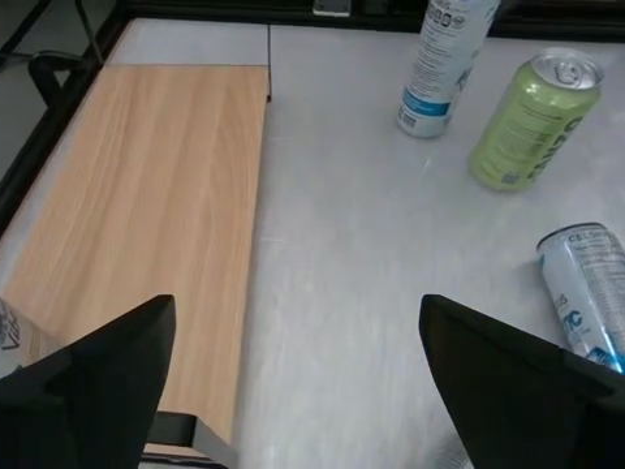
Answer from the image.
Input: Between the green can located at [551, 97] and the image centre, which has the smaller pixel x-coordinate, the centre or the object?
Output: the centre
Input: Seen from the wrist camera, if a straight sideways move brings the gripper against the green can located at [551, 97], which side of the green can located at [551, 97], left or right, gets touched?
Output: left
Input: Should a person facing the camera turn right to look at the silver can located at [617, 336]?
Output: no
